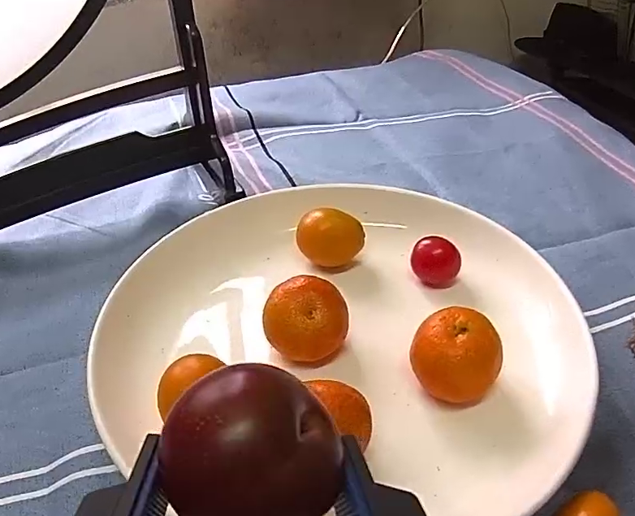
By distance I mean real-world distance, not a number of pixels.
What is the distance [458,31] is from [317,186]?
103.8 centimetres

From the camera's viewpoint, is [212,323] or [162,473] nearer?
[162,473]

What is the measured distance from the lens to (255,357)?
10.16 inches

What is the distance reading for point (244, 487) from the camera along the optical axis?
0.286ft

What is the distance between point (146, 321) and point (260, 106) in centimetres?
35.5

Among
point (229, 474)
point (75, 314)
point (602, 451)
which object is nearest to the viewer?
point (229, 474)

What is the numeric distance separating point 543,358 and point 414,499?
185 mm

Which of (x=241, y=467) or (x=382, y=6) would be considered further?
(x=382, y=6)

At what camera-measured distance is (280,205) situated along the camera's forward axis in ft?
1.11

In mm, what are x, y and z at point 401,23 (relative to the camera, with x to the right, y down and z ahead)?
(217, -571, 1114)

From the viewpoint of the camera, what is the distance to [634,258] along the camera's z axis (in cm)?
33.5

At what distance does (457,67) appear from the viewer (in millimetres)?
657

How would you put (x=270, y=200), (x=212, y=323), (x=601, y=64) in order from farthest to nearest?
(x=601, y=64) → (x=270, y=200) → (x=212, y=323)

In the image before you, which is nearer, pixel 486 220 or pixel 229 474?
pixel 229 474

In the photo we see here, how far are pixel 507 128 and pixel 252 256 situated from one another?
13.34 inches

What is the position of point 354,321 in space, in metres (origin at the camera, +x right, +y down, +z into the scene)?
(0.021, 0.035, 0.281)

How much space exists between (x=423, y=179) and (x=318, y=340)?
22.8 centimetres

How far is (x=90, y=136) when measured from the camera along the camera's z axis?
1.665ft

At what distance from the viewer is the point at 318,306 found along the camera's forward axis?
24.3cm

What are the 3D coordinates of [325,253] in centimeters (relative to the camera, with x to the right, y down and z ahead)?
(0.5, -0.3, 30.1)

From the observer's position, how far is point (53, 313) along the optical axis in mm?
301

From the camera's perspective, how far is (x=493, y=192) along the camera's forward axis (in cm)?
40.3

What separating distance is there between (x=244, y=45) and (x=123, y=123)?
0.61 m
